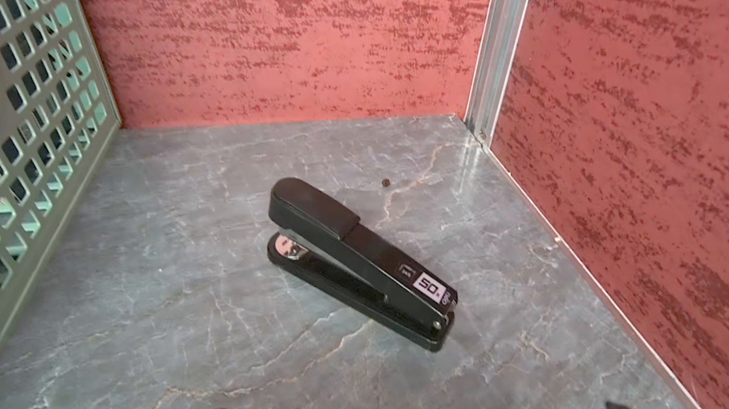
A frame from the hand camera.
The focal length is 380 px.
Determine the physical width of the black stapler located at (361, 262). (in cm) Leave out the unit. 5.5
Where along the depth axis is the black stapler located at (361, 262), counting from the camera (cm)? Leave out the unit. 25.3
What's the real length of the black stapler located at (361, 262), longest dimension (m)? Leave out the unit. 0.146
